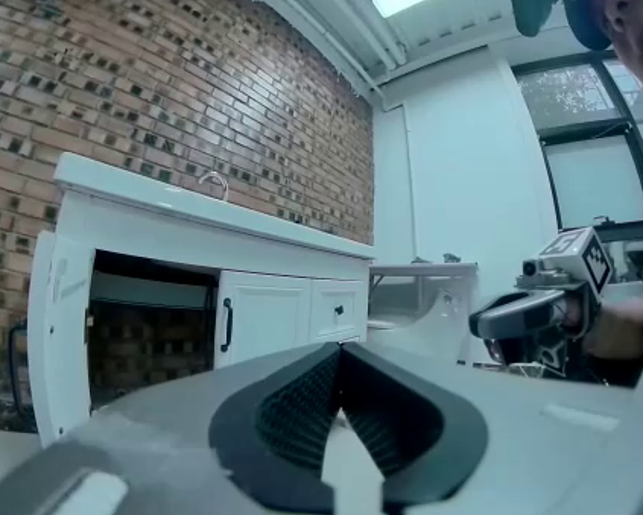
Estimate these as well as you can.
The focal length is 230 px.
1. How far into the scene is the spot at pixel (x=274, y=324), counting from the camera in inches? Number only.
24.4
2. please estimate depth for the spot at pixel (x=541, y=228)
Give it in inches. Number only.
42.6
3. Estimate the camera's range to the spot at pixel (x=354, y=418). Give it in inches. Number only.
3.9
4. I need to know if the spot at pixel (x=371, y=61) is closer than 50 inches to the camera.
no
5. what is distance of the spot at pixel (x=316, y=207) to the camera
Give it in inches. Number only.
54.9
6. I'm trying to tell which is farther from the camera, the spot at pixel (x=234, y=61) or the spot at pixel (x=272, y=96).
spot at pixel (x=272, y=96)
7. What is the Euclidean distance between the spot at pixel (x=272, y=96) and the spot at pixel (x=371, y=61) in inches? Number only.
57.7
